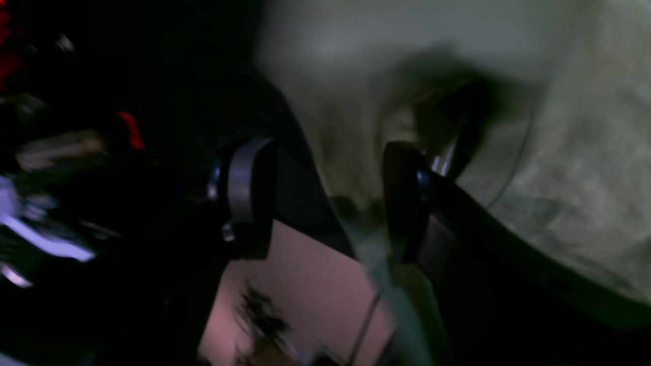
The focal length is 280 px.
> For the log: distance between pixel x=416, y=134 and pixel x=596, y=92? Measure in m. Just the number.
0.08
> How far away does pixel x=416, y=134 sit from the point where this was shot? Measure in m. Just the number.
0.15
> Could you check if pixel x=624, y=17 is closer to the camera than 0.05 m?
No
> Tell me which of pixel x=596, y=92 and pixel x=358, y=60 is more distant from the lens.
pixel x=358, y=60
